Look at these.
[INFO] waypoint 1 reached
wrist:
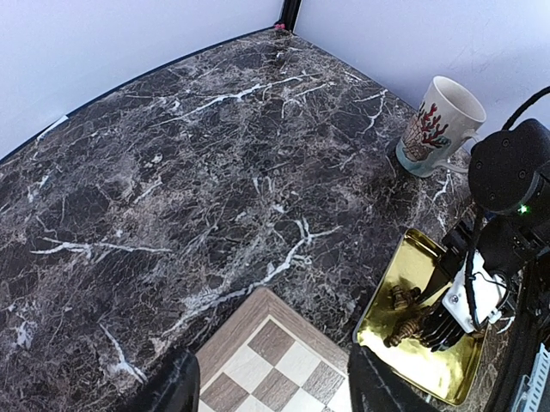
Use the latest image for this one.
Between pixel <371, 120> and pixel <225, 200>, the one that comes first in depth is pixel <225, 200>.
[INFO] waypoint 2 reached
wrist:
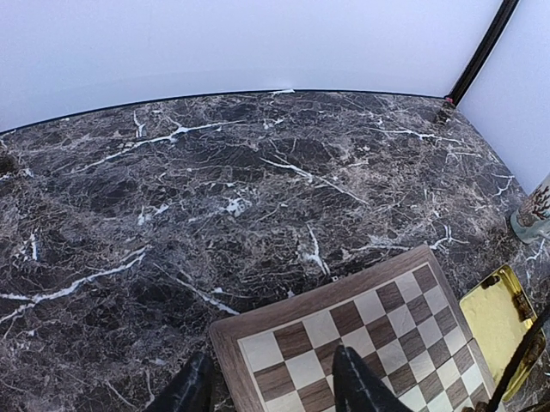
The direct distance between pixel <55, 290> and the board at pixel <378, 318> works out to 0.36 m.
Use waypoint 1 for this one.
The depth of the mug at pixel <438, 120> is 0.33 m.
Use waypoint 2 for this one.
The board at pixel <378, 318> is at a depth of 0.28 m.
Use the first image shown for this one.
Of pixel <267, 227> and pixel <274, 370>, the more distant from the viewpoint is pixel <267, 227>.
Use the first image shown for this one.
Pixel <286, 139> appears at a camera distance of 0.41 m.
